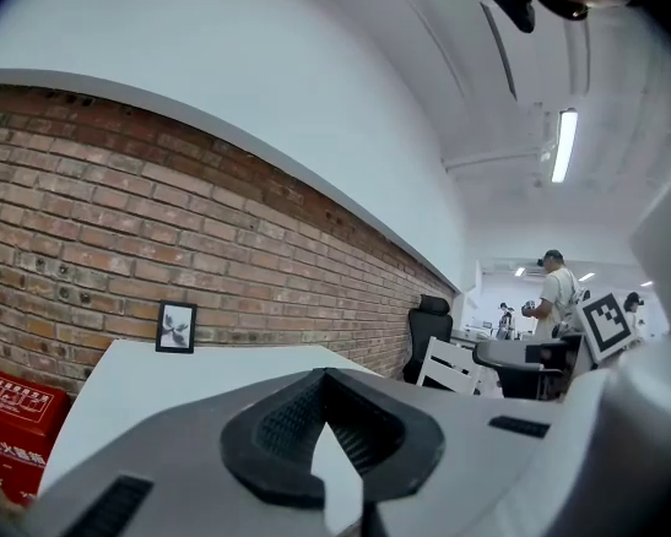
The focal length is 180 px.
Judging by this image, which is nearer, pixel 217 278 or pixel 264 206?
pixel 217 278

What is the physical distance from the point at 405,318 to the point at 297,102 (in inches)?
63.79

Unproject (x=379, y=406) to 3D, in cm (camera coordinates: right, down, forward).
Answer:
(1.9, 5.6, 6.4)

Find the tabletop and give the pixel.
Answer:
[146, 380]

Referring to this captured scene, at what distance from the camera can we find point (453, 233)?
7.323 ft

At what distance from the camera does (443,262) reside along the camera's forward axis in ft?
6.18

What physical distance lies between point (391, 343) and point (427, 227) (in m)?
1.00

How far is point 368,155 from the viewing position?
869 millimetres

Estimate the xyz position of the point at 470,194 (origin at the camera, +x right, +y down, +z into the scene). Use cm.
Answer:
(244.1, -133.5, 285.5)

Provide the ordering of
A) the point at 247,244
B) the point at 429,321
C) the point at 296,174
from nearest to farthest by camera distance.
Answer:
1. the point at 247,244
2. the point at 296,174
3. the point at 429,321

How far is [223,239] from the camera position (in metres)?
0.55

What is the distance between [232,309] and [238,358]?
0.17 meters

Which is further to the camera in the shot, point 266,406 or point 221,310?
point 221,310

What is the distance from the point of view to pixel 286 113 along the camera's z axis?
1.746 ft

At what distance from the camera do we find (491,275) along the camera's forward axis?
531.2cm

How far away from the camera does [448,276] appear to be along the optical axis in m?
2.10

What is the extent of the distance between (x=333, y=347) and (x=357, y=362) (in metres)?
0.28

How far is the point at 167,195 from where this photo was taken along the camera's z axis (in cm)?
41.1
